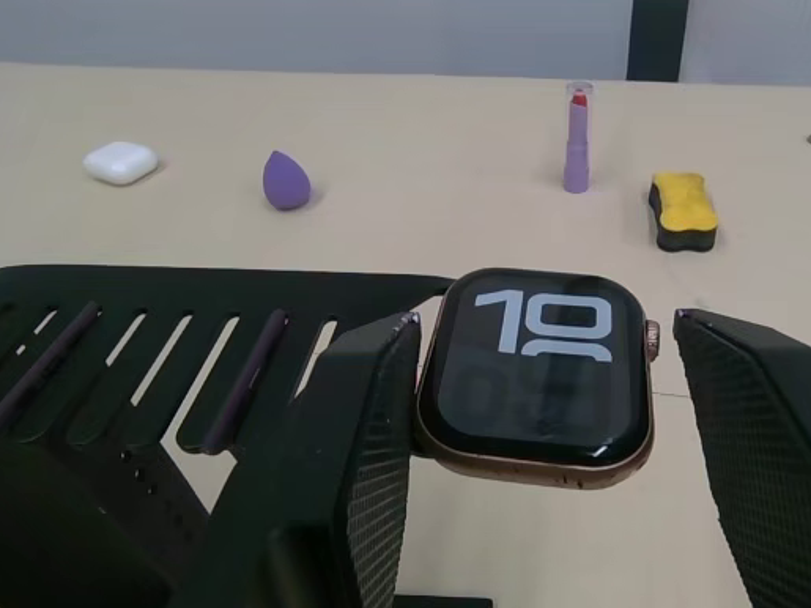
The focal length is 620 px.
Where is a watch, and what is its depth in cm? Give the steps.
Location: (536, 394)
Edge pixels: (426, 367), (649, 387)
Size in the image = sqrt((649 - 426)^2 + (387 - 367)^2) = 224 px
True size ≈ 3.4 cm
Distance = focal length * true size / size in the image = 620 * 3.4 / 224 = 9.4 cm
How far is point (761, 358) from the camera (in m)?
0.074
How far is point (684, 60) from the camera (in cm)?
78.2
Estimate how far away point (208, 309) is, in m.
0.120
